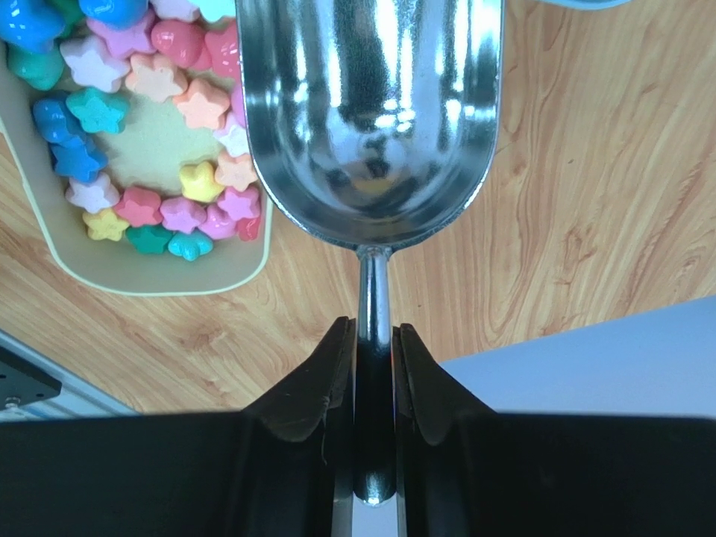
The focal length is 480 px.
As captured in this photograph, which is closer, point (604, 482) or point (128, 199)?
point (604, 482)

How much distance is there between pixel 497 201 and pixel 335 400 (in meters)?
0.27

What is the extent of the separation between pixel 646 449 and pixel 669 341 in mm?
621

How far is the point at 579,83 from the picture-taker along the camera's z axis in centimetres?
25.8

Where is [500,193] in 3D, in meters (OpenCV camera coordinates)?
(0.095, -0.050, 0.319)

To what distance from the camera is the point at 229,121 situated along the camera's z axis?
0.22m

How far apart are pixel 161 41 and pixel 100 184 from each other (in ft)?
0.28

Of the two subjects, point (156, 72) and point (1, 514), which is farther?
point (156, 72)

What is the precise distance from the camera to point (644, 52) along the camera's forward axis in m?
0.25

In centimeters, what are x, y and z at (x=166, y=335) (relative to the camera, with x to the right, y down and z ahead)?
(-15.1, 5.3, 38.7)

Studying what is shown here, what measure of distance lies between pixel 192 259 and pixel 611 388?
47.8 cm

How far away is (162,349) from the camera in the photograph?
1.322ft

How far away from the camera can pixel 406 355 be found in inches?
4.05

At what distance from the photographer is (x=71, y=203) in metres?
0.25

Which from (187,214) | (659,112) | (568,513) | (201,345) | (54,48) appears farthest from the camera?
(201,345)

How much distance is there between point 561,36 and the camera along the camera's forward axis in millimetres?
234

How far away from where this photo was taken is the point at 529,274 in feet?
1.33
